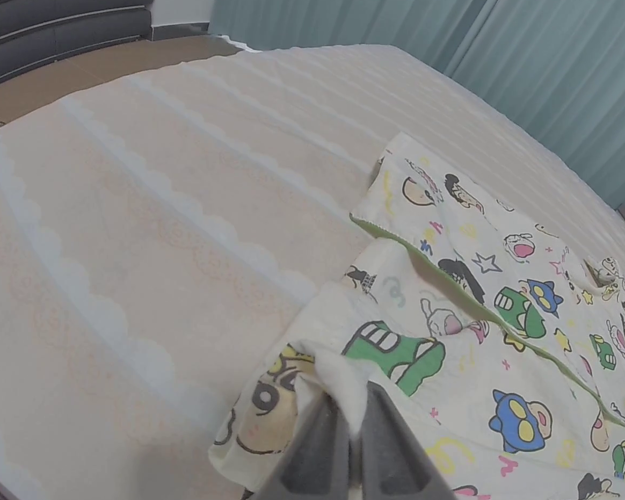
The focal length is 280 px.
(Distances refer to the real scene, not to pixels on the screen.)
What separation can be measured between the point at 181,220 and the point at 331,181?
0.401 feet

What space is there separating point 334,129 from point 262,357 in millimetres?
253

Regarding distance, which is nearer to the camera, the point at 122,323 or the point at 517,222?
the point at 122,323

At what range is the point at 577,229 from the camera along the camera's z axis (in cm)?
40.3

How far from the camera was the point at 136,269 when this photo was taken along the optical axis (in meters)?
0.131

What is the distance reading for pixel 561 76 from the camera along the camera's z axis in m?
0.891

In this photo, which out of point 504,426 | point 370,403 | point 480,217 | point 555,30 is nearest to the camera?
point 370,403

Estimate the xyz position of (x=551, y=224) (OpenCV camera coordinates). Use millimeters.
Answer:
(394, -41, 358)

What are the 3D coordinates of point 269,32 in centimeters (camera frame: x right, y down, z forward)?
(-33.2, -143.4, 156.3)

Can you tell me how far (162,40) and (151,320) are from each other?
2.245 meters

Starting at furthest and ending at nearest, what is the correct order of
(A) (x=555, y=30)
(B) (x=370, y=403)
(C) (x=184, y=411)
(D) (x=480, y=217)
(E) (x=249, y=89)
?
1. (A) (x=555, y=30)
2. (E) (x=249, y=89)
3. (D) (x=480, y=217)
4. (C) (x=184, y=411)
5. (B) (x=370, y=403)

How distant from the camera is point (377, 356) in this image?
10.0cm

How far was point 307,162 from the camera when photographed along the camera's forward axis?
0.770ft

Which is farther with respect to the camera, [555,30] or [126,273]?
[555,30]

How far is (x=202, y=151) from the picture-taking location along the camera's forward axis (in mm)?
203

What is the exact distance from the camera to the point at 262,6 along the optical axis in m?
1.450

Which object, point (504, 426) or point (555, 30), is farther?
point (555, 30)

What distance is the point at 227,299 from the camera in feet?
0.451

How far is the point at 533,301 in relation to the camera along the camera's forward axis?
0.688ft

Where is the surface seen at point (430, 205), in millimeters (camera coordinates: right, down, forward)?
(88, -33, 195)

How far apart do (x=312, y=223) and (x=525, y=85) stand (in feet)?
5.176

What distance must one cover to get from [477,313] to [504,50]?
1539 millimetres

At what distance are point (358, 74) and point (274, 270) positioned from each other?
1.617 ft
